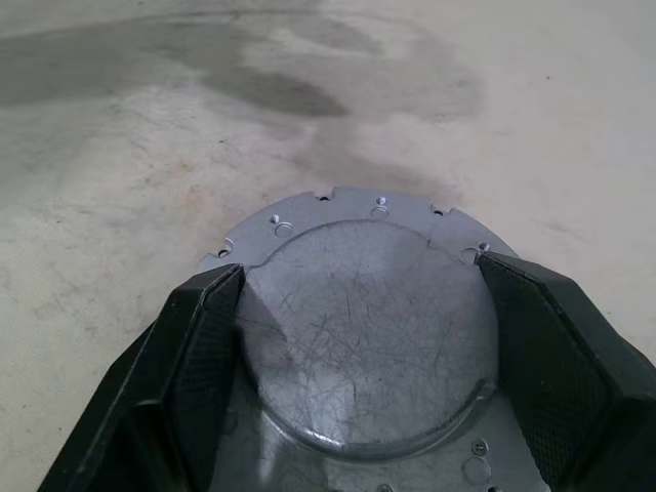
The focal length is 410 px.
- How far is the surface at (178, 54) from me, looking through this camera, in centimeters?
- Around 22.0cm.
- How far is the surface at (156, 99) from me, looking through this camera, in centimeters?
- Around 19.7cm.
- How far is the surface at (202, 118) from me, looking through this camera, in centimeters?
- Around 19.0cm.
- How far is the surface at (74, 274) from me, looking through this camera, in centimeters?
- Around 13.5cm.
